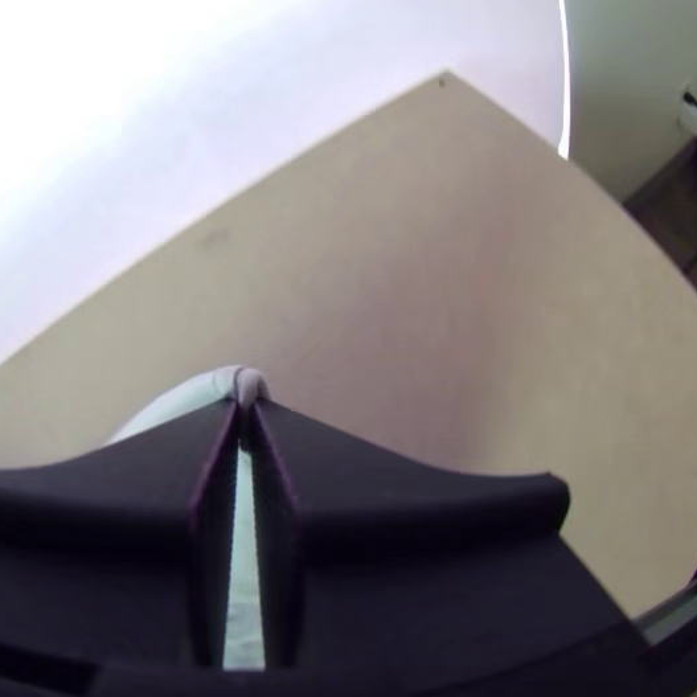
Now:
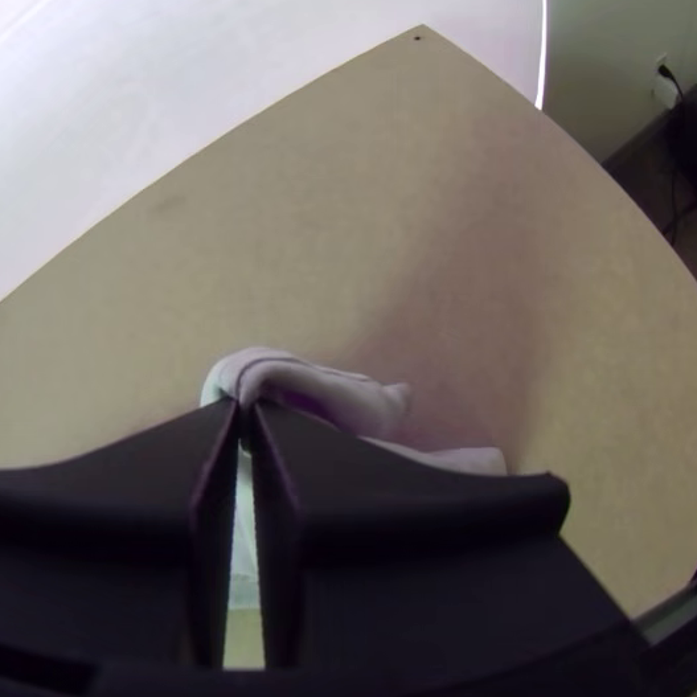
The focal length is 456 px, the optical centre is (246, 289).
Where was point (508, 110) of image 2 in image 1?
[523, 147]
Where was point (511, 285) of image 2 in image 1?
[523, 308]
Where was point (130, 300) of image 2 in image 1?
[175, 325]
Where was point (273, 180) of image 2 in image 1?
[308, 217]
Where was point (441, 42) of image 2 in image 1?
[463, 88]
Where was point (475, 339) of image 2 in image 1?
[489, 358]
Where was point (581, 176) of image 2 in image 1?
[590, 206]
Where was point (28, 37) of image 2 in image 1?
[85, 80]
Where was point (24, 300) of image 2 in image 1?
[73, 324]
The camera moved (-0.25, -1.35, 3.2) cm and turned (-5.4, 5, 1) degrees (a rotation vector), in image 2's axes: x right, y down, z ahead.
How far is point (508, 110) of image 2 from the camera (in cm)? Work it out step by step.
In image 1: (523, 147)
Lens distortion: too large to triangulate
Estimated depth ≈ 30.0 cm
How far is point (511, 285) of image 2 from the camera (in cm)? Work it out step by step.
In image 1: (523, 308)
Lens distortion: too large to triangulate
Estimated depth ≈ 25.4 cm
